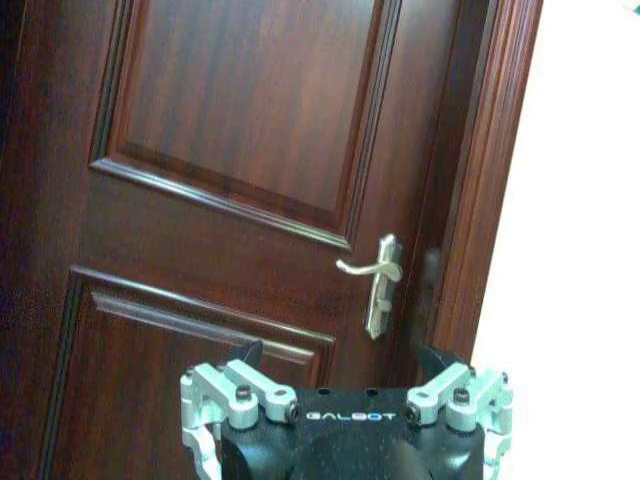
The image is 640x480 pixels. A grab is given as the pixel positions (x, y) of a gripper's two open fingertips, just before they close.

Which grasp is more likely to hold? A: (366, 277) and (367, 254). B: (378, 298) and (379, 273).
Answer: A

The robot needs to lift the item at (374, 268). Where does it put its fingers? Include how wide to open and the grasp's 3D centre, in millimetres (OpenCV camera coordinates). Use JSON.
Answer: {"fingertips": [[365, 278], [367, 253]], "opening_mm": 33, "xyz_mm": [74, 29, 578]}

